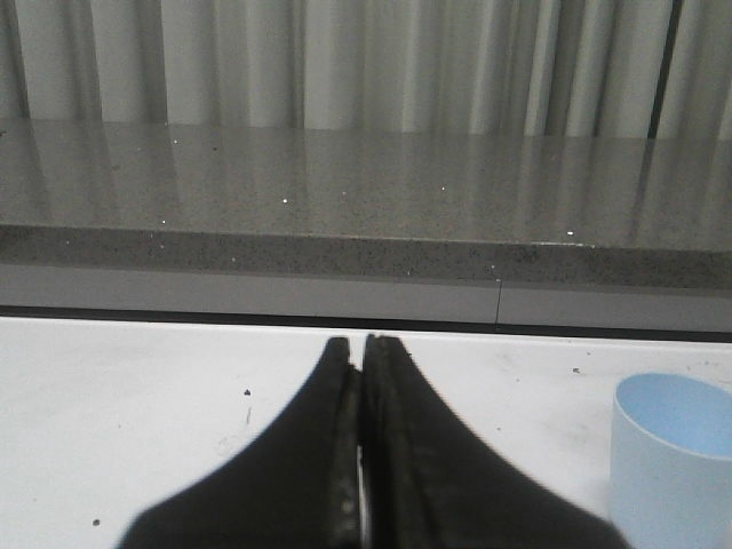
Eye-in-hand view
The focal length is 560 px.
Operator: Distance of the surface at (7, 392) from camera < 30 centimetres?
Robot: no
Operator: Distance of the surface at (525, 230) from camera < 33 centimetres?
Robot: no
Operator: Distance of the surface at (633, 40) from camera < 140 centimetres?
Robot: yes
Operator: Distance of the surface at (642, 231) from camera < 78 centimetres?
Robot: yes
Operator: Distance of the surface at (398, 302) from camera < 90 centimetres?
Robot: yes
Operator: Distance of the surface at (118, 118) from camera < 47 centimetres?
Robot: no
